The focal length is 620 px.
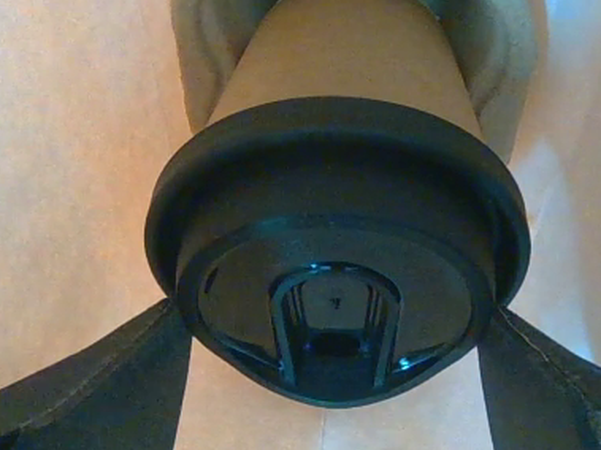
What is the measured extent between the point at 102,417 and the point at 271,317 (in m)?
0.047

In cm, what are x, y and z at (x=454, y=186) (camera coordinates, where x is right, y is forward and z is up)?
(2.8, 11.1, 0.7)

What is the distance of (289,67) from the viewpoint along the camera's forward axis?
13.3cm

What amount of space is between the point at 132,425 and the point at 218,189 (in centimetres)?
4.3

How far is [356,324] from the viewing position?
12.8 cm

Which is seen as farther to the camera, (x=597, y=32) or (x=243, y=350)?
(x=597, y=32)

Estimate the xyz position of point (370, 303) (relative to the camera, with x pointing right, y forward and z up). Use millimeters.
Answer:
(14, 121, -15)

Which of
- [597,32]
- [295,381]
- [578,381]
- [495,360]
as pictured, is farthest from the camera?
[597,32]

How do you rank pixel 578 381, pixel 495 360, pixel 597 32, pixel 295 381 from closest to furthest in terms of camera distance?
pixel 578 381 → pixel 495 360 → pixel 295 381 → pixel 597 32

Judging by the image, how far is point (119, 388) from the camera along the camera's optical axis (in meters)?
0.092

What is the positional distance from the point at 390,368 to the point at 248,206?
5.3 centimetres

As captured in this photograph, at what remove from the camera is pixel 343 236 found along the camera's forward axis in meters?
0.105

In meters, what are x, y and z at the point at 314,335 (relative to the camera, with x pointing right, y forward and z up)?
(0.003, 0.132, -0.024)

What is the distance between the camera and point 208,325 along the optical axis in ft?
0.421

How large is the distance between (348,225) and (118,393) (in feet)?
0.142

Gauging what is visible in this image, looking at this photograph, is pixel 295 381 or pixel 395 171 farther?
pixel 295 381

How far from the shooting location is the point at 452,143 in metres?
0.108

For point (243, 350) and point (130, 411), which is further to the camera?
point (243, 350)

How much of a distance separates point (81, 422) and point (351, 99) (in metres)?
0.067

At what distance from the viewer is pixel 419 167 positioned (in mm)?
109

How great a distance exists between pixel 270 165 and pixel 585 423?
64 millimetres

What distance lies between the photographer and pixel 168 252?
127 mm

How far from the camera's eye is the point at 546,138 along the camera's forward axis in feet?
0.762
